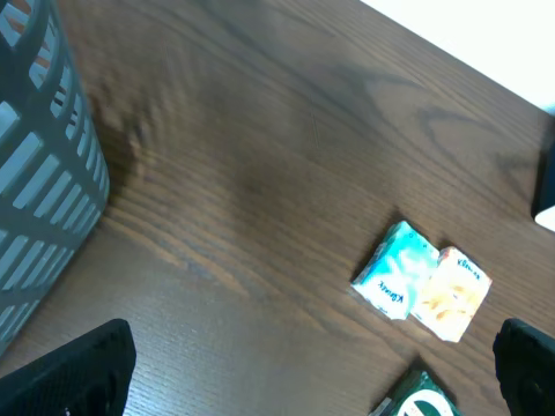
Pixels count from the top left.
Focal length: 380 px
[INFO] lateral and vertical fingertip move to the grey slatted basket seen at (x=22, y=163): 14.2 cm to the left; 1.2 cm up
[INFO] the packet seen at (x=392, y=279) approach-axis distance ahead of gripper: 19.8 cm
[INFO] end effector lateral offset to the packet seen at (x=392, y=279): 7.1 cm to the right
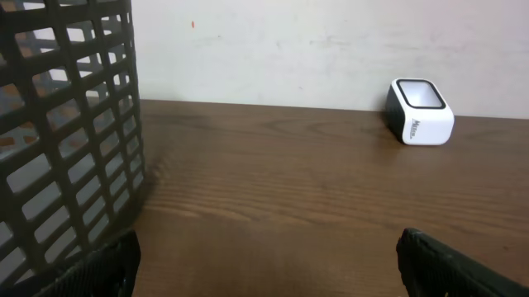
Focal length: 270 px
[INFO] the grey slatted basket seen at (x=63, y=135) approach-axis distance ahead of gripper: 9.8 cm
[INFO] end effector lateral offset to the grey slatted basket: 14.0 cm to the left
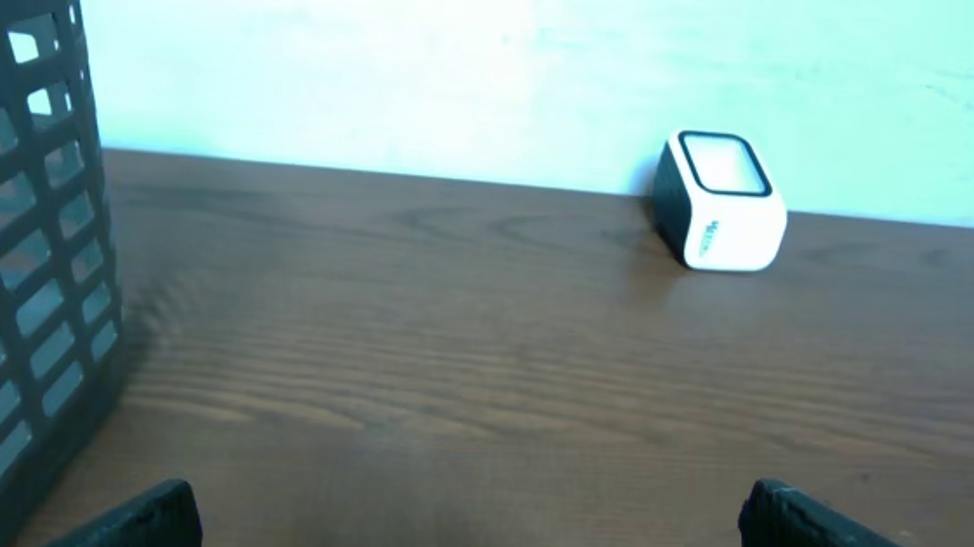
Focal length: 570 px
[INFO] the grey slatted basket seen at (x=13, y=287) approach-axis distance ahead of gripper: 11.7 cm
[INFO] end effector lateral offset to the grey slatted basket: 16.5 cm to the left
